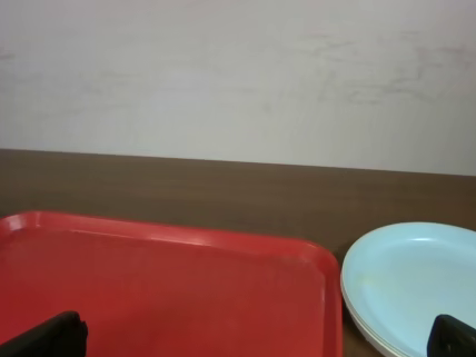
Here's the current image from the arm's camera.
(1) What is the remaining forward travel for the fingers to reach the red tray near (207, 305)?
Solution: 189 millimetres or so.
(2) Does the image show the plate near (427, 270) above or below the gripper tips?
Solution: In the image, the plate near (427, 270) is above the gripper tips.
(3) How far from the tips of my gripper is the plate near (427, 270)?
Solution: 323 millimetres away.
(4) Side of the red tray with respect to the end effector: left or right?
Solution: Looks like left.
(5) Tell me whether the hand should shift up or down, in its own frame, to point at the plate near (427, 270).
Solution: Shift down.
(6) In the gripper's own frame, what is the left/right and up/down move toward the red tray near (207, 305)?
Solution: Shift 45 millimetres left and 155 millimetres down.
